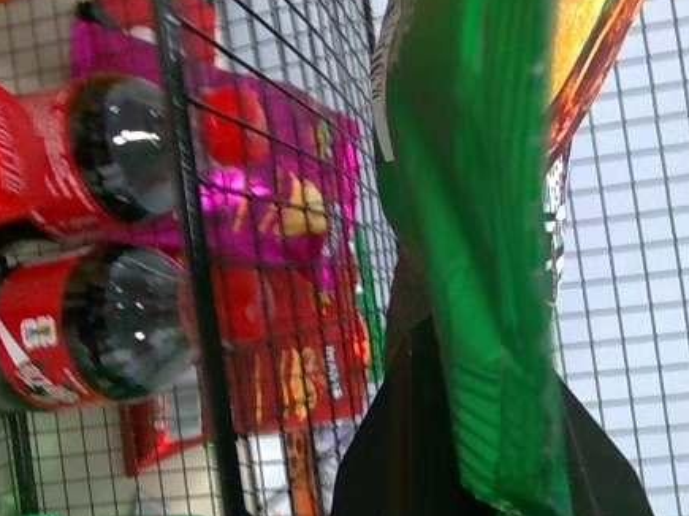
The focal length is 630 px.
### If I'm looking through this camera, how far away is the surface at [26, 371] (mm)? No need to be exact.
Maybe 213 millimeters.

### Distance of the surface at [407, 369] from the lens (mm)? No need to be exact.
It's roughly 74 millimeters from the lens.

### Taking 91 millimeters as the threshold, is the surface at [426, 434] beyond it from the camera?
Nope

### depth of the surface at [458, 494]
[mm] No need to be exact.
Depth: 62 millimeters.

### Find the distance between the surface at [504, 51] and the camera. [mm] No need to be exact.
Looks like 55 millimeters.

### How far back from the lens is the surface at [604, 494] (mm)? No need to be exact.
Close to 62 millimeters.

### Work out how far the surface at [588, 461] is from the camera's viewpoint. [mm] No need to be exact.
It's 64 millimeters away.

